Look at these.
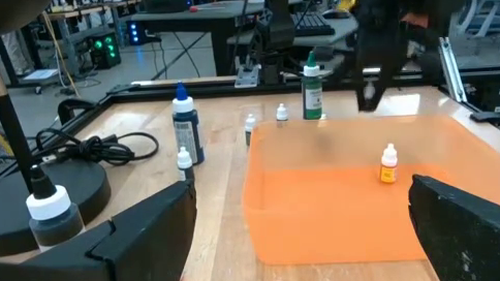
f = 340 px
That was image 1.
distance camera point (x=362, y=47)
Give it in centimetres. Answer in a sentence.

I'd say 41.7 centimeters.

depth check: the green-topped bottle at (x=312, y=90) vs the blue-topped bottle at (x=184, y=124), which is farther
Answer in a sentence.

That would be the green-topped bottle.

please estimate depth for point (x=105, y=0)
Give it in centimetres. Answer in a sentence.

I'd say 370.8 centimeters.

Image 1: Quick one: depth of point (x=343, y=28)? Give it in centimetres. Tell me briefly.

Estimated at 106.2 centimeters.

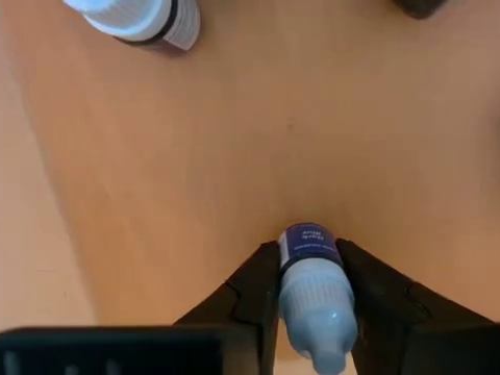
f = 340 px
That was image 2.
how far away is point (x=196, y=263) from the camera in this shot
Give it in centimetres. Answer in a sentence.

Point (x=196, y=263) sits about 11.4 centimeters away.

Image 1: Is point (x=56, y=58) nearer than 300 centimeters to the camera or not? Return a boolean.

false

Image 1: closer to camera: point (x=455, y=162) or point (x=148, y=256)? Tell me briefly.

Point (x=148, y=256), I think.

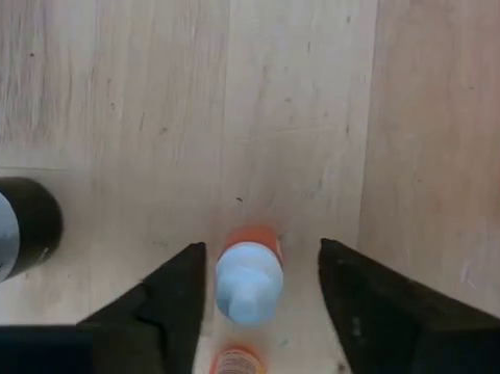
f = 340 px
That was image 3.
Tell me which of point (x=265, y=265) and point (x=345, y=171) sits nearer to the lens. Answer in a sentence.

The closer one is point (x=265, y=265).

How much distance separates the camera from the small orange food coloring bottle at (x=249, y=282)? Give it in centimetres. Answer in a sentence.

It's about 7.6 centimeters away.

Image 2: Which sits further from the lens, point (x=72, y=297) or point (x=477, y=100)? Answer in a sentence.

Point (x=72, y=297) is deeper.

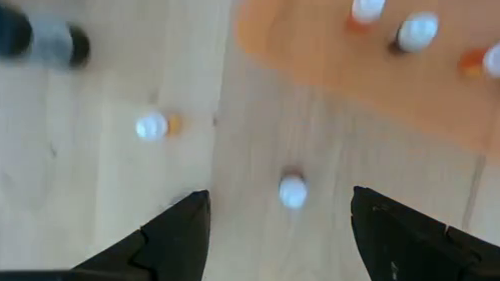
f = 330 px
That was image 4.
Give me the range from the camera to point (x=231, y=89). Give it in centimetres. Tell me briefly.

Roughly 24.1 centimeters from the viewpoint.

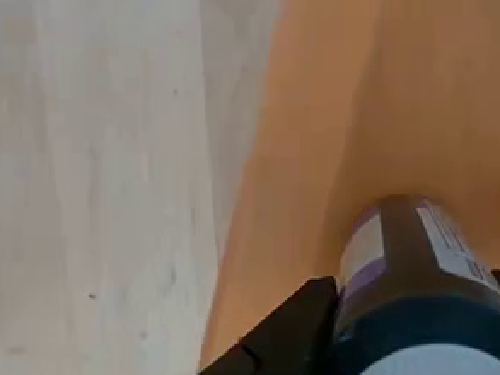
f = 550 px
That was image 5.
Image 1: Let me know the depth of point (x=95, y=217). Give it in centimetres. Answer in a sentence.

It's roughly 39.0 centimeters from the lens.

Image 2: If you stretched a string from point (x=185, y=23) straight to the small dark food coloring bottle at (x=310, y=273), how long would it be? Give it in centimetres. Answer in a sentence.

The distance is about 6.9 centimeters.

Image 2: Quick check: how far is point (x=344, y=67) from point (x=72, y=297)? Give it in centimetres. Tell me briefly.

Roughly 12.0 centimeters in a straight line.

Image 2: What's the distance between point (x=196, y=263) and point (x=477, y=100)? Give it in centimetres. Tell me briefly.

Estimated: 10.0 centimeters.

